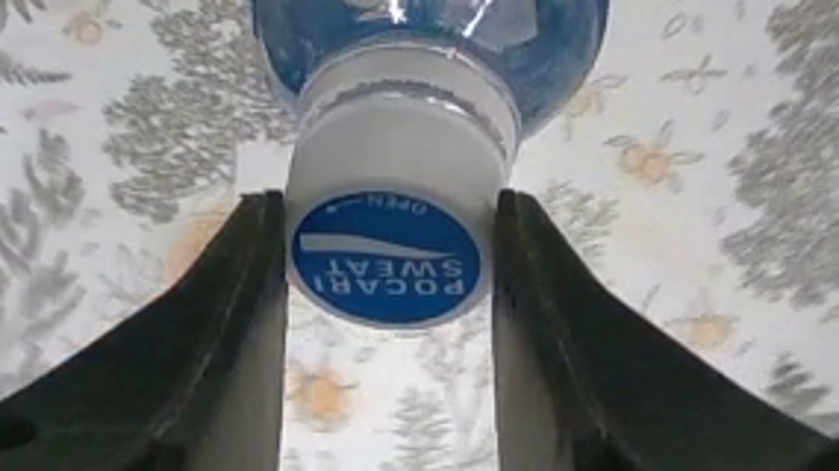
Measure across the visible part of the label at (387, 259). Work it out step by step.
True size: about 1.7 cm
Opposite edges: (387, 192), (387, 325)
Apparent size = 325 - 192 = 133 px
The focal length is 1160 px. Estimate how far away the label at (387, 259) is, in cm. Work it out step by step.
Depth = focal length * true size / apparent size = 1160 * 1.7 / 133 = 14.8 cm
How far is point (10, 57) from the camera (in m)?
0.379
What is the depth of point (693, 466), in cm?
6.5
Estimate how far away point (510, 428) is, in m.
0.109
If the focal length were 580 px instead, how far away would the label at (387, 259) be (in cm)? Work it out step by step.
Depth = focal length * true size / apparent size = 580 * 1.7 / 133 = 7.4 cm
